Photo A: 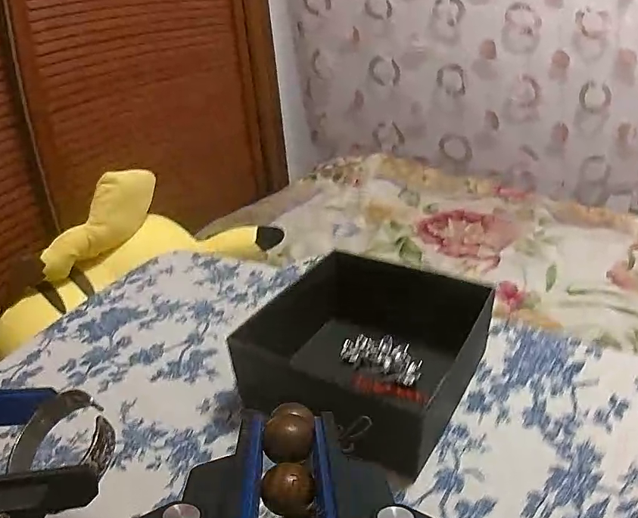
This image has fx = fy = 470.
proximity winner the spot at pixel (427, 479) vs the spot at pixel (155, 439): spot at pixel (427, 479)
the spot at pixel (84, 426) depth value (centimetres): 28.7
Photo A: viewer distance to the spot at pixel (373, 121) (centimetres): 223.1
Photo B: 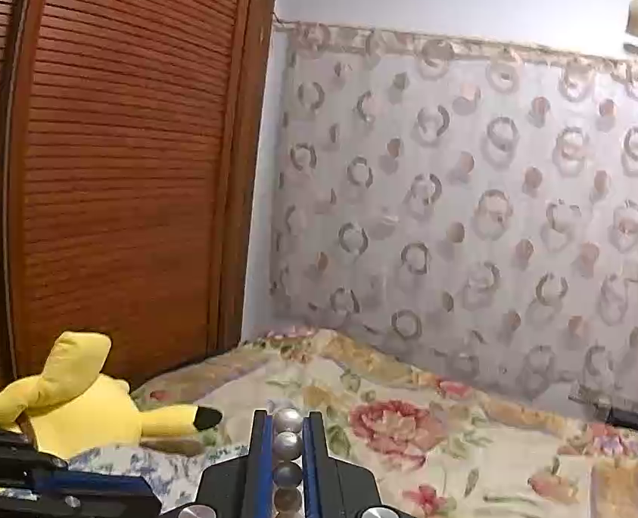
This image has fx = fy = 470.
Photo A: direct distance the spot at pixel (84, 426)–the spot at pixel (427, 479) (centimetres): 23.5
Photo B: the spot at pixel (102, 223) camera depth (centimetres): 102.2
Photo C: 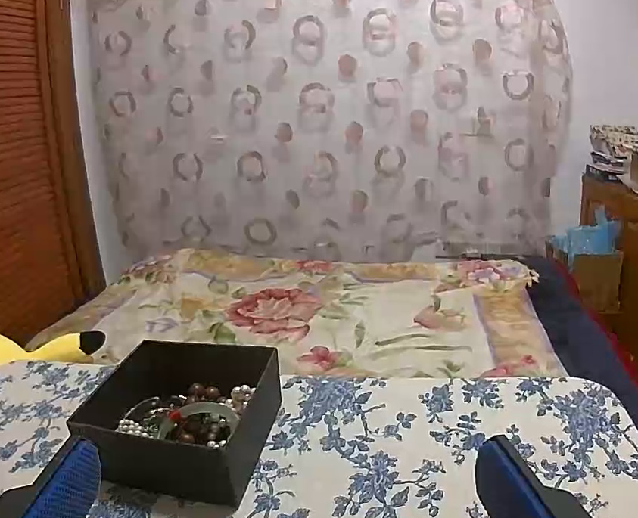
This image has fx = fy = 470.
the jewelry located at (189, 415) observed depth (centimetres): 33.4
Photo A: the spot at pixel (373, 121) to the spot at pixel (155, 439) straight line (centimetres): 214.5
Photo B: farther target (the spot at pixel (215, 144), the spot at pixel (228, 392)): spot at pixel (215, 144)
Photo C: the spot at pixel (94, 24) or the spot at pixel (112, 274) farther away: spot at pixel (112, 274)
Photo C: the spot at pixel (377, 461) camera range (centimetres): 32.0
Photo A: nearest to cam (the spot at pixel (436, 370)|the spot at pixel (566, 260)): spot at pixel (436, 370)
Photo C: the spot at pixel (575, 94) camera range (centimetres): 193.3
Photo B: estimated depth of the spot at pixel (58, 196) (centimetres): 89.3
